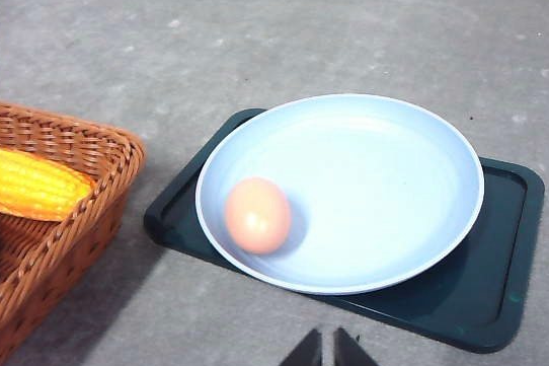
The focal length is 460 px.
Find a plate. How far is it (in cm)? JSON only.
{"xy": [381, 181], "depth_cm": 34.5}
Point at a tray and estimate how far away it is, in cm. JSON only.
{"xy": [464, 303], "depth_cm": 28.2}
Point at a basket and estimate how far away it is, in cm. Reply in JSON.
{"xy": [41, 258], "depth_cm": 24.5}
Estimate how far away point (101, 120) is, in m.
0.432
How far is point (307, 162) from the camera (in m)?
0.363
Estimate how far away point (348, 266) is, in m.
0.300
